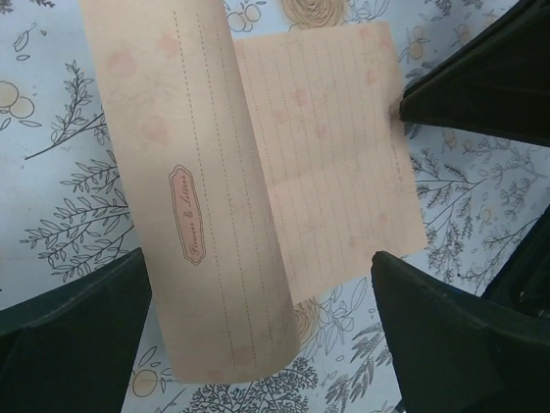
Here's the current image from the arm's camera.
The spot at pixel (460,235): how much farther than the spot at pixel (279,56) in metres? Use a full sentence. Seen from the camera, the spot at pixel (460,235) lies further off than the spot at pixel (279,56) by about 0.073m.
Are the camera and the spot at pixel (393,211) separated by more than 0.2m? yes
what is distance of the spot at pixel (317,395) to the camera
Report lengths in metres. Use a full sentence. The spot at pixel (317,395) lies at roughly 0.220m from the camera.
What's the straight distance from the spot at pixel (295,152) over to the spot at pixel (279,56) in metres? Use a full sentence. Taking depth into account, the spot at pixel (295,152) and the spot at pixel (279,56) are 0.049m apart.
